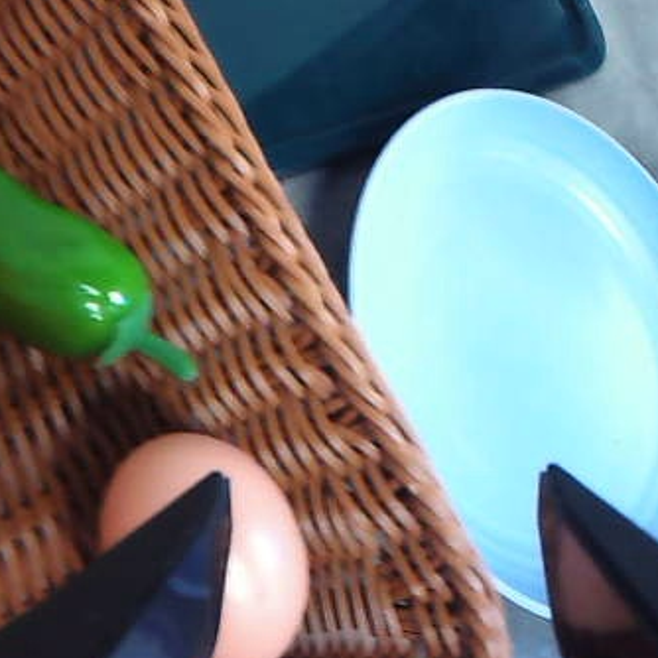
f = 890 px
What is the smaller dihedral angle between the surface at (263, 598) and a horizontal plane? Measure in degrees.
20
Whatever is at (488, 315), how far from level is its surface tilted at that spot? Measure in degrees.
1
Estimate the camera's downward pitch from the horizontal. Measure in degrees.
54
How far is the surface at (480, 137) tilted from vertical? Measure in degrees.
48
